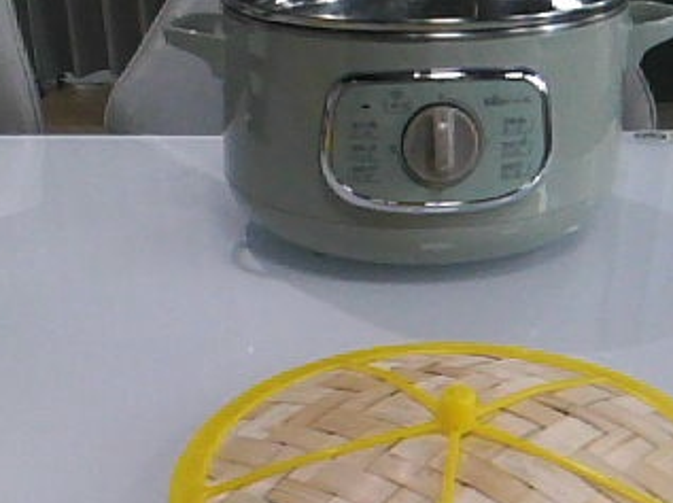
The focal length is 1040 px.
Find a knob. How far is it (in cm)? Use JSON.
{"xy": [440, 141], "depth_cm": 54.0}
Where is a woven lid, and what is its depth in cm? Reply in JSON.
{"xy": [540, 487], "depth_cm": 36.6}
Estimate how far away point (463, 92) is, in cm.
53.4
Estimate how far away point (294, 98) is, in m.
0.565
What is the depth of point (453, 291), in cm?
59.4
